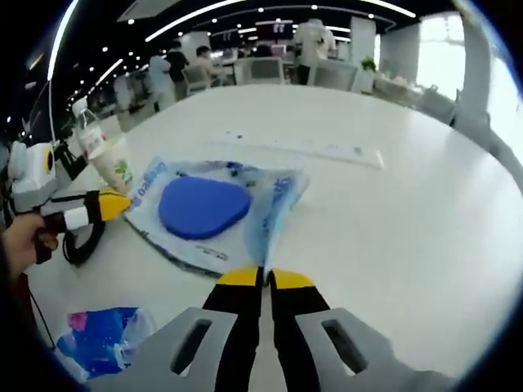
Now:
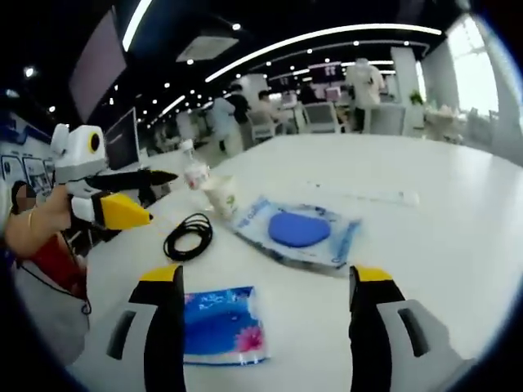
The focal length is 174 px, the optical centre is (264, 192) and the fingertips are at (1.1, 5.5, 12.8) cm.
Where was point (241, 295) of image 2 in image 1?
[127, 319]
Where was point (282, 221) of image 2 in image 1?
[177, 193]
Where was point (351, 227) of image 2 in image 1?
[279, 194]
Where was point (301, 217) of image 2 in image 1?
[206, 183]
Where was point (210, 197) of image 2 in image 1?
[97, 166]
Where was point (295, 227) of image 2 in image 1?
[195, 202]
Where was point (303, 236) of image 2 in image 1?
[207, 217]
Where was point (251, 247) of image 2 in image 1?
[143, 241]
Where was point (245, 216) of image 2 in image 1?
[136, 192]
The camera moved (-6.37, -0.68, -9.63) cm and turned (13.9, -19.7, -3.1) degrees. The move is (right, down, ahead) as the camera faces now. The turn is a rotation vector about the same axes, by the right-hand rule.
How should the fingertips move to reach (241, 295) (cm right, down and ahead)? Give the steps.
In image 1: (127, 319)
Lens distortion: too large to triangulate
Estimated depth ≈ 18.2 cm
Right of the camera ≈ -2.8 cm
Down from the camera ≈ 12.4 cm
Offset = (right, down, depth) − fingertips = (-2.8, 12.4, 18.2) − (1.1, 5.5, 12.8) = (-3.9, 6.9, 5.4) cm
Between the fingers? no
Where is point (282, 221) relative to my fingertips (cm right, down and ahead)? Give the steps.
In image 1: (177, 193)
Lens distortion: too large to triangulate
Estimated depth ≈ 29.2 cm
Right of the camera = (x − centre x) × depth / focal length = (282 − 264) × 29.2 / 174 = 3.0 cm
Down from the camera = (y − centre y) × depth / focal length = (221 − 192) × 29.2 / 174 = 4.9 cm
Offset = (right, down, depth) − fingertips = (3.0, 4.9, 29.2) − (1.1, 5.5, 12.8) = (1.9, -0.6, 16.4) cm
Between the fingers? no
